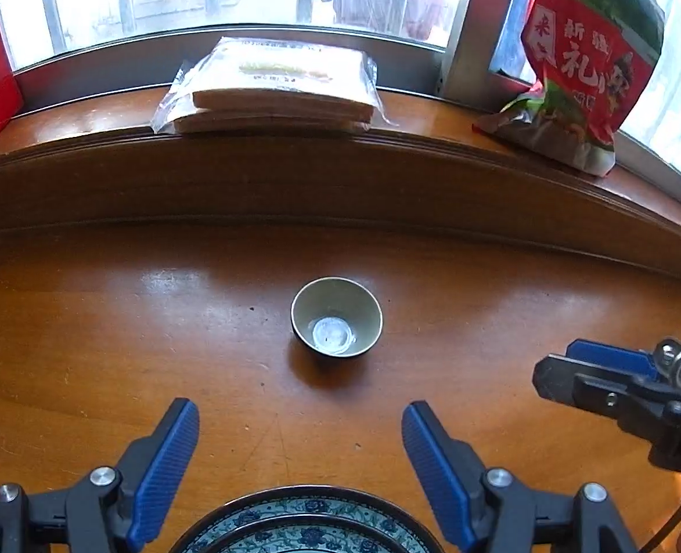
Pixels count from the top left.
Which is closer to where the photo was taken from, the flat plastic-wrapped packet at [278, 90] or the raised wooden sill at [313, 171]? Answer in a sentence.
Of the two, the flat plastic-wrapped packet at [278, 90] and the raised wooden sill at [313, 171], the one nearest the camera is the flat plastic-wrapped packet.
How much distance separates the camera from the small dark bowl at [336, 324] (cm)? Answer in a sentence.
The small dark bowl at [336, 324] sits 25.5 cm from the camera.
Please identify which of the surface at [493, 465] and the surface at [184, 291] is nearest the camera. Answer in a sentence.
In this photo, of the surface at [493, 465] and the surface at [184, 291], the one closer to the camera is the surface at [493, 465].
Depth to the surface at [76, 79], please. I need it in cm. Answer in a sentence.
The surface at [76, 79] appears at a camera distance of 28.3 cm.
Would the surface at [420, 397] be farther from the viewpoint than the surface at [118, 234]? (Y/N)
N
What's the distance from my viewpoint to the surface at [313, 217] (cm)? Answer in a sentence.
Looking through the camera, the surface at [313, 217] is about 31.9 cm away.
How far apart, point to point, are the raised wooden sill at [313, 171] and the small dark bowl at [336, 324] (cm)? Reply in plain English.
Straight-line distance, the raised wooden sill at [313, 171] to the small dark bowl at [336, 324]: 12.3 cm.
